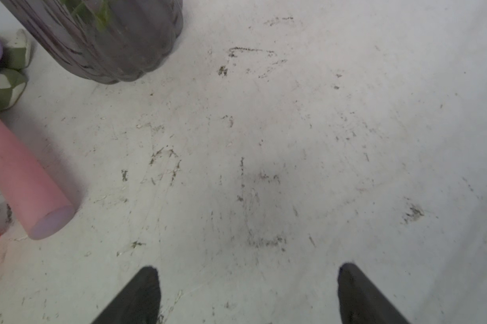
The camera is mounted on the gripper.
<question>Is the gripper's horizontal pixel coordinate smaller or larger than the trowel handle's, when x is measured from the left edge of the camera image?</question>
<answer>larger</answer>
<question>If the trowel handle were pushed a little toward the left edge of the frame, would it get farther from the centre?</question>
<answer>yes</answer>
